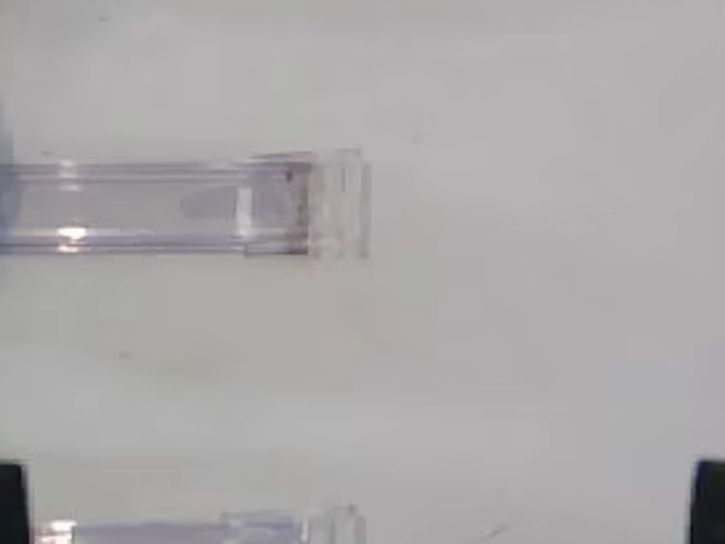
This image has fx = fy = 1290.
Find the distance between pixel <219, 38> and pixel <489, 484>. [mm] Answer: They're about 193 millimeters apart.
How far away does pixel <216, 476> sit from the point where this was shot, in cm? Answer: Approximately 35.0 centimeters.
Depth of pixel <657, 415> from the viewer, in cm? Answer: Pixel <657, 415> sits about 36.1 centimeters away.
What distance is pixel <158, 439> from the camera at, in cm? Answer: Roughly 35.7 centimeters from the viewpoint.
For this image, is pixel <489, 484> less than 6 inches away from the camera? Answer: no
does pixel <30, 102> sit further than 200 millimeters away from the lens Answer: yes
